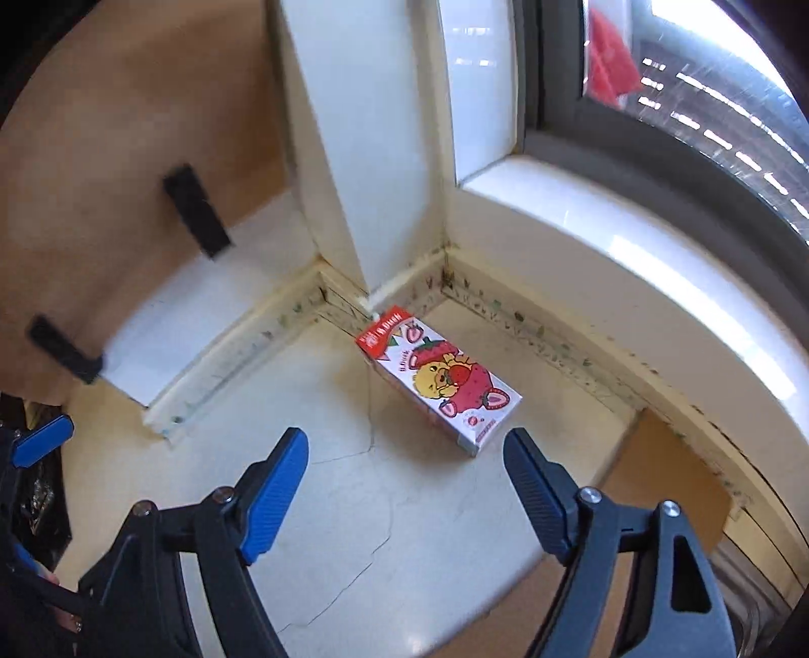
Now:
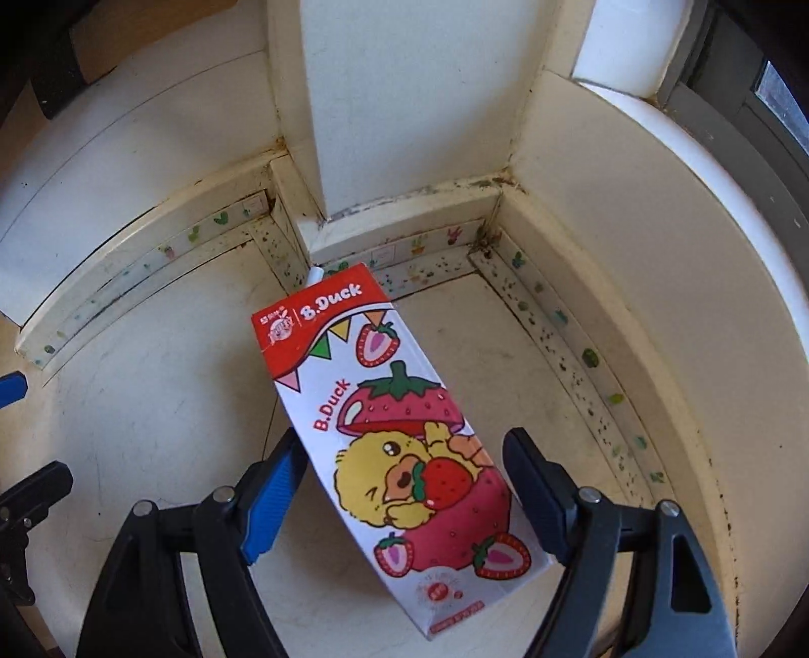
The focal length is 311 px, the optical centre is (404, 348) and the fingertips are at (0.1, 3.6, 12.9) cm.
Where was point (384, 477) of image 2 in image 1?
[433, 379]
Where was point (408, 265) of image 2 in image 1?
[413, 305]
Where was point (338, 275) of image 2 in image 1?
[386, 315]
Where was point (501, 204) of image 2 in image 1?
[448, 258]
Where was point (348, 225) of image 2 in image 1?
[380, 293]
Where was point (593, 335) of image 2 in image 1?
[515, 306]
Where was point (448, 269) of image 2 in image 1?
[433, 300]
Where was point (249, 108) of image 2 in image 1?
[299, 242]
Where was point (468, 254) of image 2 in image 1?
[441, 289]
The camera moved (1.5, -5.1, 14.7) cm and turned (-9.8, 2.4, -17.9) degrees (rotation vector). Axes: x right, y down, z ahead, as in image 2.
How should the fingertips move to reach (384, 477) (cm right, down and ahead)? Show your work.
Same point in image 1: (433, 379)
Lens distortion: small
Corrected for the turn = (433, 379) rotated by (9.8, -2.4, 17.9) degrees = (417, 332)
Disparity in y = 332 - 477 = -145 px
Pixels from centre = 332 - 348 = -16 px
Depth = (focal length · move down - pixels from centre · move ahead) / disparity = (311 · (-5.1) - (-16) · 14.7) / (-145) = (-1586.1 - (-235.2)) / (-145) = -1350.9 / (-145) = 9.3 cm
Right of the camera ≈ -0.7 cm
Down from the camera ≈ 4.1 cm
From the fingertips = (right, down, depth) - fingertips = (-0.7, 4.1, 9.3) - (0.1, 3.6, 12.9) = (-0.8, 0.5, -3.6) cm
Would closing now pinch that exact spot? maybe
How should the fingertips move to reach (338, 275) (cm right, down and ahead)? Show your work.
Same point in image 1: (386, 315)
Lens distortion: small
Corrected for the turn = (386, 315) rotated by (9.8, -2.4, 17.9) degrees = (392, 254)
Disparity in x = 392 - 338 = 54 px
Pixels from centre = 392 - 404 = -12 px
Depth = (focal length · move right - pixels from centre · move ahead) / disparity = (311 · 1.5 - (-12) · 14.7) / 54 = (466.5 - (-176.4)) / 54 = 642.9 / 54 = 11.9 cm
Right of the camera = (x - centre x) · depth / focal length = (338 - 404) · 11.9 / 311 = -2.5 cm
Down from the camera = (y - centre y) · depth / focal length = (275 - 348) · 11.9 / 311 = -2.8 cm
From the fingertips = (right, down, depth) - fingertips = (-2.5, -2.8, 11.9) - (0.1, 3.6, 12.9) = (-2.6, -6.4, -1.0) cm
Would closing now pinch that exact spot? no
